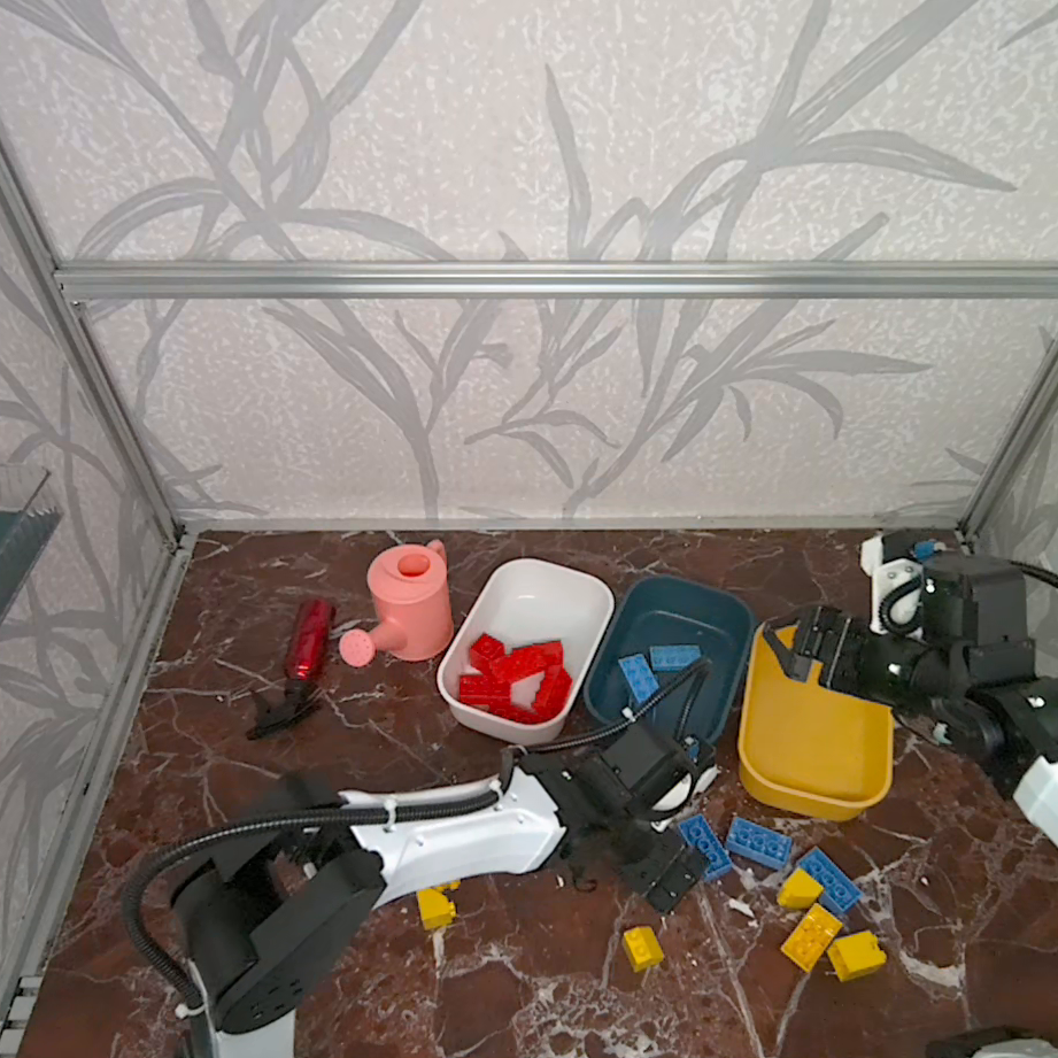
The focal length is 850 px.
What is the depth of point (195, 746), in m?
1.004
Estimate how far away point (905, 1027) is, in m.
0.808
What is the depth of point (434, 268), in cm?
96.7
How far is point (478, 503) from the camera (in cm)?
124.7
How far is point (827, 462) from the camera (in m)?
1.201
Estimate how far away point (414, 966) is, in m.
0.843
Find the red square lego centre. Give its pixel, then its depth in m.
(486, 653), 1.039 m
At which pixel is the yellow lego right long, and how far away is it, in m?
(806, 943), 0.849 m
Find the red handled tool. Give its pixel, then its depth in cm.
(311, 626), 106.1 cm
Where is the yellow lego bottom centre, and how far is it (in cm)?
(643, 950), 82.9 cm
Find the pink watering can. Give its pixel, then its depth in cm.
(411, 586), 101.3 cm
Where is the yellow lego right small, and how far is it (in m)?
(800, 889), 0.869 m
